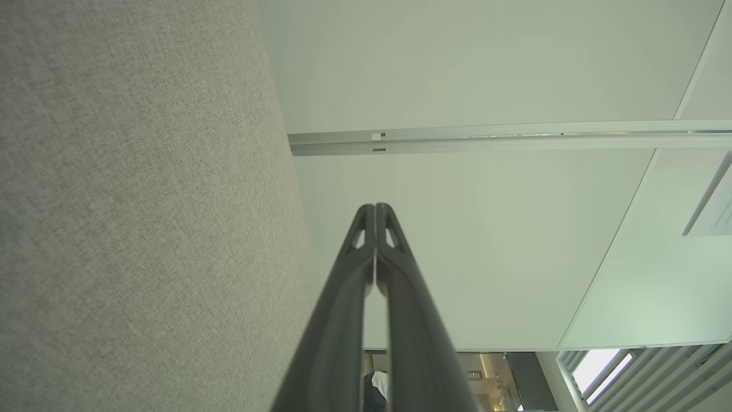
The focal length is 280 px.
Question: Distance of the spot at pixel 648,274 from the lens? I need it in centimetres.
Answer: Around 89.2 cm.

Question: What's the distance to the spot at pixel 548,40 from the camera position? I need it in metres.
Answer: Around 0.578 m.

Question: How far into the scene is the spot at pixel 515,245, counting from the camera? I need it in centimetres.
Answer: Around 87.5 cm.

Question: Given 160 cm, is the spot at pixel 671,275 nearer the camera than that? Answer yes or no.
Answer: Yes.

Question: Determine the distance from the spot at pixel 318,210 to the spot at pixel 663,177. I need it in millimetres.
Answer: Around 972 mm.

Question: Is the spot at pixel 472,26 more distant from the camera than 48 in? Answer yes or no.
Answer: No.

